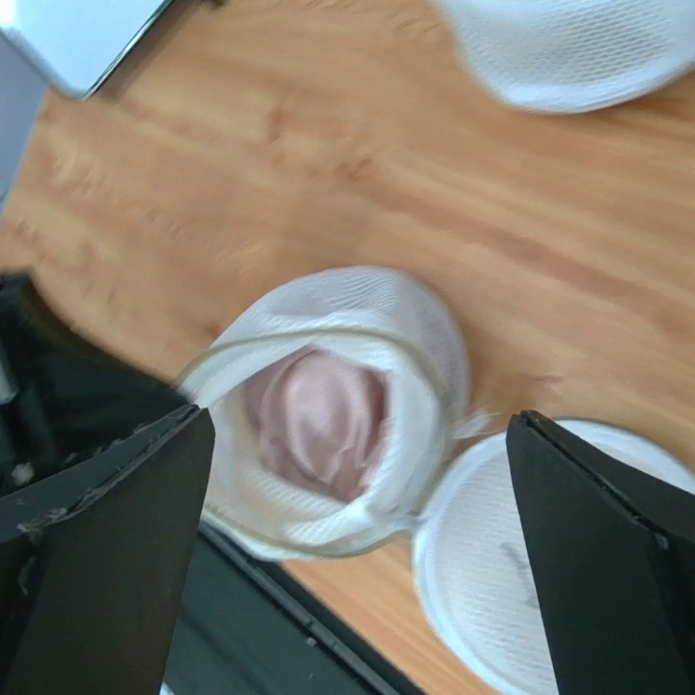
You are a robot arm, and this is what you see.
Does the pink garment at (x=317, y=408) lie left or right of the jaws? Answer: left
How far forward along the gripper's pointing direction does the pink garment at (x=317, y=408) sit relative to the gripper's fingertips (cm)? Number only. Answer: 13.1
